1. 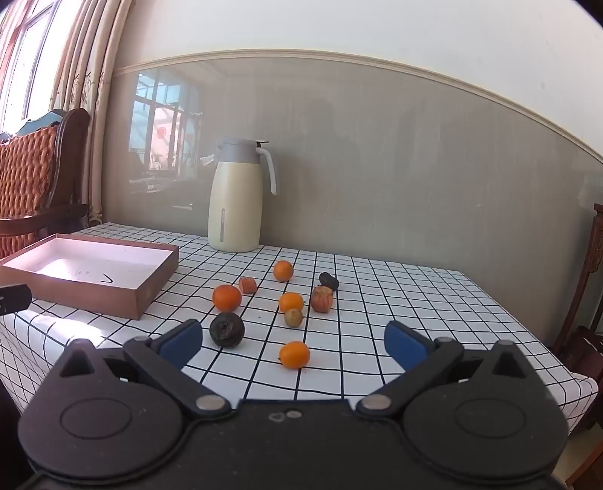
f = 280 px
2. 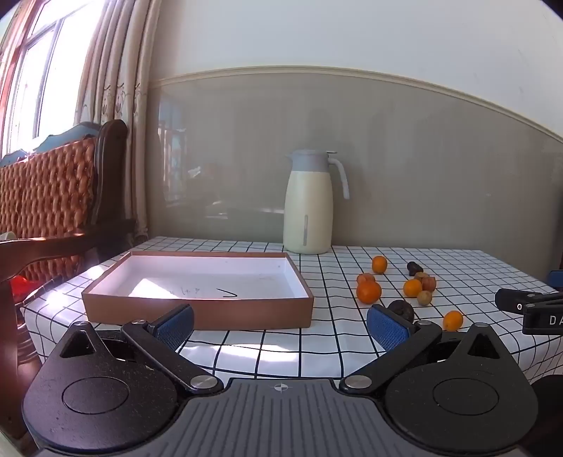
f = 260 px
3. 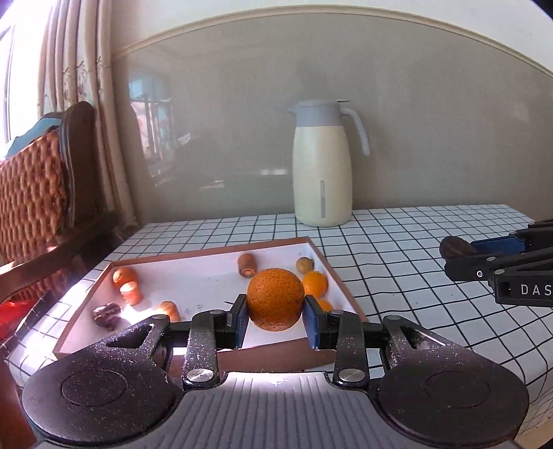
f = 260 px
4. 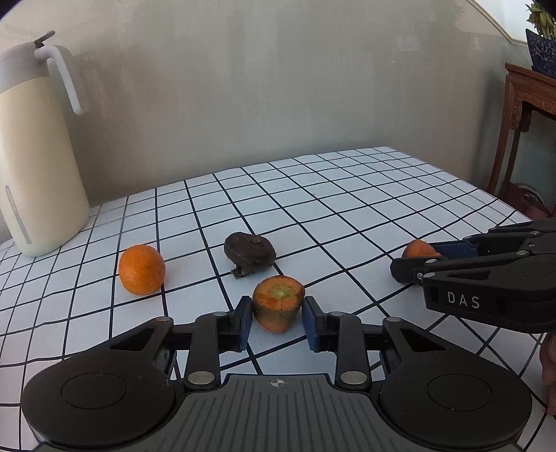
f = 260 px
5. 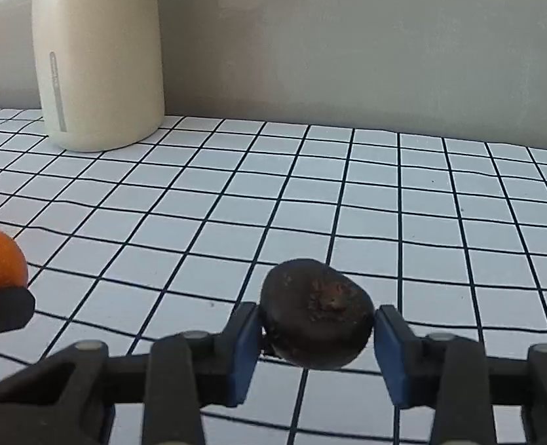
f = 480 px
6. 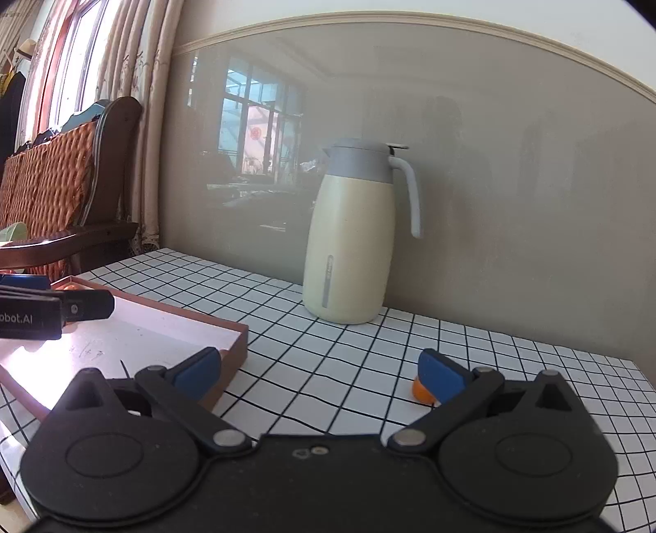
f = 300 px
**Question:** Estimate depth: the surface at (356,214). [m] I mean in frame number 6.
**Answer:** 0.413 m.

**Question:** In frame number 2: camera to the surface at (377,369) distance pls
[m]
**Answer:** 0.066 m.

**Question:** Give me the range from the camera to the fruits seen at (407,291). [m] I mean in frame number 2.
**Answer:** 0.435 m.

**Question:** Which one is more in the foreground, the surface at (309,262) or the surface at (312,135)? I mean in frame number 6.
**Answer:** The surface at (309,262).

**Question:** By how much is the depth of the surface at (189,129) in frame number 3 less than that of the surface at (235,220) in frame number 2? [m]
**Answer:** 0.208 m.

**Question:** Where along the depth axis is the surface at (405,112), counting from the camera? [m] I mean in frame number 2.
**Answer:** 0.712 m.

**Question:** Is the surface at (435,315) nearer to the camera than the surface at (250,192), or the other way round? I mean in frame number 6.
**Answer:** The surface at (435,315).

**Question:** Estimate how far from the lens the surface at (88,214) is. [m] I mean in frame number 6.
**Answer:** 0.573 m.

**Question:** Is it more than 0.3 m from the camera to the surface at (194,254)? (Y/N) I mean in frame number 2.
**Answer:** Y.

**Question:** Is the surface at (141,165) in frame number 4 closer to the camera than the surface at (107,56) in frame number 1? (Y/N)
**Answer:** Y.

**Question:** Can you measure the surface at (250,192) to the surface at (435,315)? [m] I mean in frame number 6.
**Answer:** 0.450 m.

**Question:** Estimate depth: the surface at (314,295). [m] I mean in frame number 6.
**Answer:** 0.463 m.

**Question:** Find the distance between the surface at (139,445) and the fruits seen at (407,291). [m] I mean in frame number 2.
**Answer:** 0.478 m.

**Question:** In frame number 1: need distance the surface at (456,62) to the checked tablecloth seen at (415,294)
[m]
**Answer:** 0.718 m.

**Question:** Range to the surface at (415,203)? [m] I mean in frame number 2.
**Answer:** 0.775 m.

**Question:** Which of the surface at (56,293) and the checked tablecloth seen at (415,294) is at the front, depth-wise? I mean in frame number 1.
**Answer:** The surface at (56,293).

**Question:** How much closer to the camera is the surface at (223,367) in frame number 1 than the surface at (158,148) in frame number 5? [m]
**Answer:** 0.189 m.

